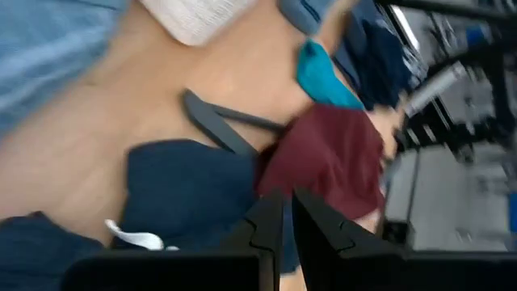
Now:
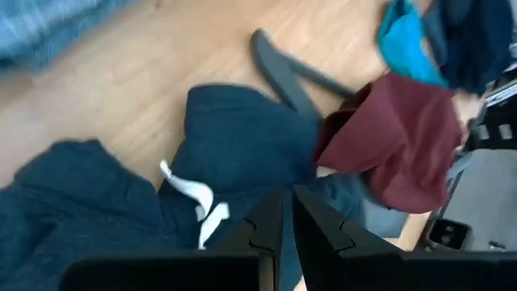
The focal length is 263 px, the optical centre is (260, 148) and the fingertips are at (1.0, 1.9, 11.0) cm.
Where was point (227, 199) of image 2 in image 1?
[176, 242]
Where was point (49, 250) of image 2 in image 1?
out of view
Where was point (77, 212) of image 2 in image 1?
[23, 282]
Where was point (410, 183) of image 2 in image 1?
[349, 195]
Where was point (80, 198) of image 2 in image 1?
[25, 269]
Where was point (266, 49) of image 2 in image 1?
[196, 104]
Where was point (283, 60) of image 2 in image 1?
[213, 110]
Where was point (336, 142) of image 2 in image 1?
[270, 172]
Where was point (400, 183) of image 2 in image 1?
[339, 197]
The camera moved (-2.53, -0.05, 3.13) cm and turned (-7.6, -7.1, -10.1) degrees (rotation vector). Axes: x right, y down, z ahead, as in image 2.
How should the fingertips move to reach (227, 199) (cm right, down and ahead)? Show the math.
In image 1: (176, 242)
Lens distortion: small
Without the rotation = (176, 242) rotated by (7.6, 7.1, 10.1) degrees = (202, 190)
Disparity in x = 202 - 227 = -25 px
Pixels from centre = 202 - 260 = -58 px
Depth = (focal length * move right - pixels from centre * move ahead) / disparity = (263 * (-2.53) - (-58) * 3.13) / (-25) = (-665.39 - (-181.54)) / (-25) = -483.85 / (-25) = 19.4 cm
Right of the camera = (x - centre x) * depth / focal length = (227 - 260) * 19.4 / 263 = -2.4 cm
Down from the camera = (y - centre y) * depth / focal length = (199 - 148) * 19.4 / 263 = 3.8 cm
From the fingertips = (right, down, depth) - fingertips = (-2.4, 3.8, 19.4) - (1.0, 1.9, 11.0) = (-3.4, 1.9, 8.4) cm
Between the fingers? no
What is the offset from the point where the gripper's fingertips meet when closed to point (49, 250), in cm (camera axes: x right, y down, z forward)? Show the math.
In image 1: out of view, so can't triangulate
Depth by eye ~ 9.9 cm
Right of the camera = (x - centre x) * depth / focal length = (49 - 260) * 9.9 / 263 = -7.9 cm
Down from the camera = (y - centre y) * depth / focal length = (250 - 148) * 9.9 / 263 = 3.8 cm
From the fingertips = (right, down, depth) - fingertips = (-7.9, 3.8, 9.9) - (1.0, 1.9, 11.0) = (-8.9, 1.9, -1.1) cm
Between the fingers? no
